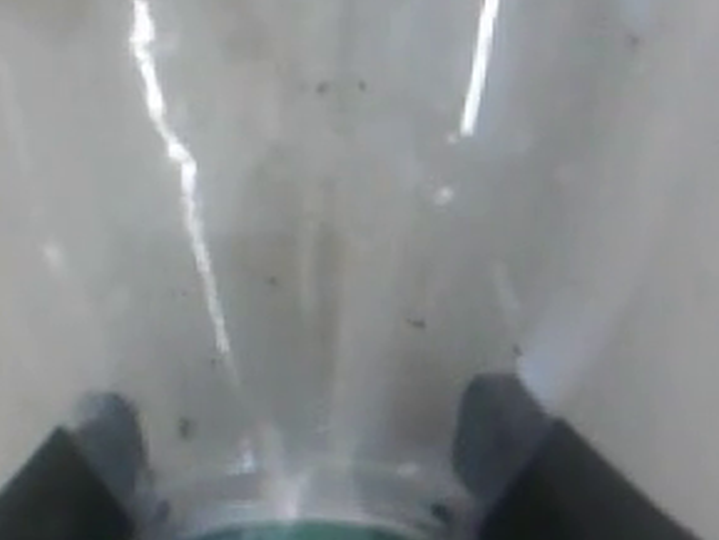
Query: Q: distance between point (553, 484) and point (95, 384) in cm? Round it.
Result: approx. 6 centimeters
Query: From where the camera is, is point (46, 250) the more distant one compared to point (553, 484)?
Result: yes
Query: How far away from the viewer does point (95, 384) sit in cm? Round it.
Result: approx. 14 centimeters
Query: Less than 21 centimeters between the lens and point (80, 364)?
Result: yes
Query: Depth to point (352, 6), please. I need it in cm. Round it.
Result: approx. 13 centimeters
